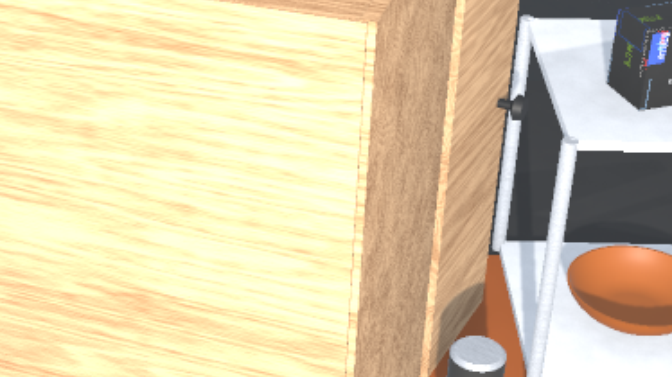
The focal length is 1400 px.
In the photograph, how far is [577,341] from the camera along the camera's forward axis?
154.7 cm

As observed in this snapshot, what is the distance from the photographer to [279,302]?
3.610 feet

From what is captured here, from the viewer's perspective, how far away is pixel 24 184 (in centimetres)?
111.5

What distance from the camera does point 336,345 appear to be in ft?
3.627

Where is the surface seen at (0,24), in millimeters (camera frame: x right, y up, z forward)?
(-253, 125, 1044)

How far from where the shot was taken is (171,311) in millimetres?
1137

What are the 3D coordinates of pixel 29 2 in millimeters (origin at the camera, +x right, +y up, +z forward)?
(-228, 138, 1027)

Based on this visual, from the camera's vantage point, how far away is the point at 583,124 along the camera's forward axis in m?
1.353

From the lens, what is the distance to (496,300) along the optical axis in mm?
1623

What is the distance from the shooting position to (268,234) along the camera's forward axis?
1070mm

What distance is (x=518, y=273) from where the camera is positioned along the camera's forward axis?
5.425ft

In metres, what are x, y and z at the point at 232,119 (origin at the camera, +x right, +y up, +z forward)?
(-0.076, 0.051, 1.028)
